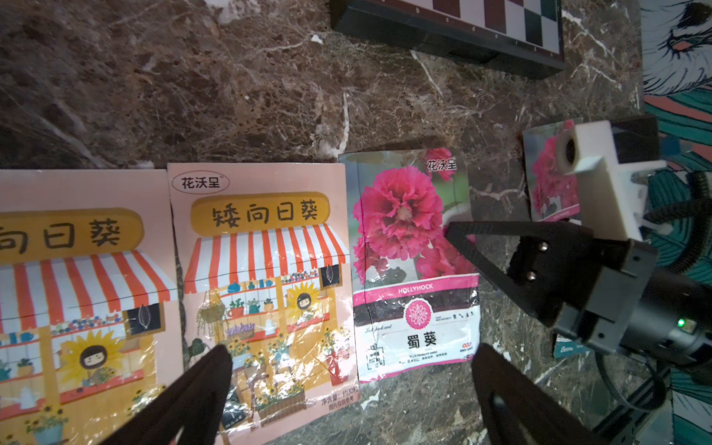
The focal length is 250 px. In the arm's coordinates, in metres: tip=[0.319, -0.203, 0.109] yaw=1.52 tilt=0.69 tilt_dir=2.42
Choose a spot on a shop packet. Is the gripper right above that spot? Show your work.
Shop packet: at (266, 289)
Spot straight below the gripper: (291, 299)
Gap right in the image ≈ -0.016 m
Gap up in the image ≈ 0.009 m
Image right, in the arm's axes = (cos(yaw), sin(yaw)) = (cos(1.52), sin(1.52)) = (0.051, 0.999)
Image up, in the arm's axes = (-sin(yaw), cos(yaw)) = (-0.999, 0.051)
Move = gap right × image right + gap up × image up = -0.016 × (0.051, 0.999) + 0.009 × (-0.999, 0.051) = (-0.010, -0.016) m
Goal = tip + move = (0.319, -0.203) + (-0.010, -0.016) = (0.309, -0.219) m
Distance to move = √((-0.010)² + (-0.016)²) = 0.019 m
Lined up (within 0.02 m)? 0.019 < 0.02, so yes
